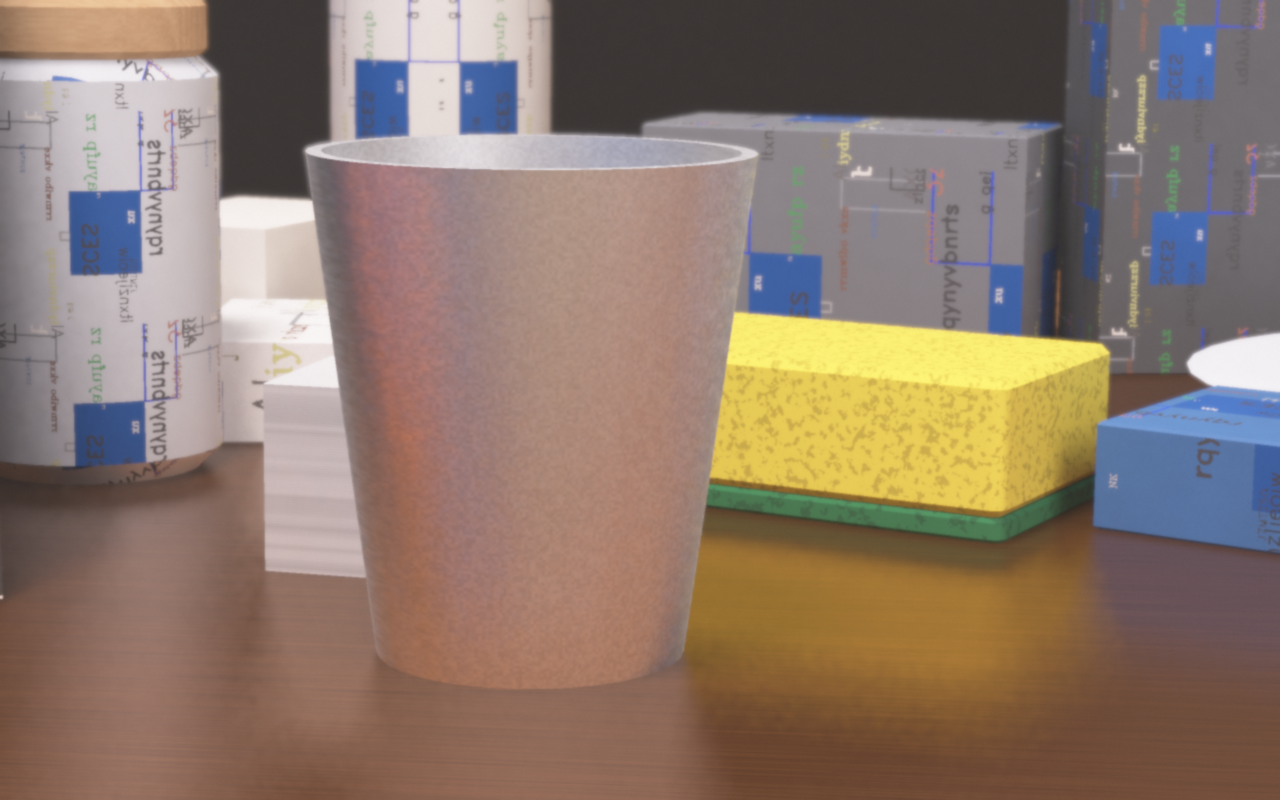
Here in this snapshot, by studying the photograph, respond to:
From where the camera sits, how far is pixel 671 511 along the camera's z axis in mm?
515

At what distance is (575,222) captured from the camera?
0.486 m

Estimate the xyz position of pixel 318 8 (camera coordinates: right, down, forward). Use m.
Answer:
(-0.524, -0.638, 4.447)

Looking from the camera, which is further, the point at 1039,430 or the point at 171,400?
the point at 171,400

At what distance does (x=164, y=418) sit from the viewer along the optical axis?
697 mm

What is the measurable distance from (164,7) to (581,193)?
235 mm

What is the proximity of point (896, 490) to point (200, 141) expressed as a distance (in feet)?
0.656

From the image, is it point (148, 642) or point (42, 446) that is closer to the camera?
point (148, 642)

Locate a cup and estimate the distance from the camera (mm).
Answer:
[530, 390], 494 mm

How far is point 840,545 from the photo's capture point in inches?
25.03

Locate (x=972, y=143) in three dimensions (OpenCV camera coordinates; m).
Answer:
(0.106, -0.082, 0.874)

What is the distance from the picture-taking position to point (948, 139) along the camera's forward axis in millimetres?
876

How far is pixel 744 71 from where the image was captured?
485.0 cm

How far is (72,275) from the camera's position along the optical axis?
2.235 ft

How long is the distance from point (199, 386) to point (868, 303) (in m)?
0.268

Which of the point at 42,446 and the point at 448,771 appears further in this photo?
the point at 42,446

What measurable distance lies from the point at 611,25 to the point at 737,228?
13.911 feet

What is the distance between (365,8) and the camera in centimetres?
106.0

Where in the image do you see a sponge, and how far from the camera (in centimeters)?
(906,427), 64.5 centimeters
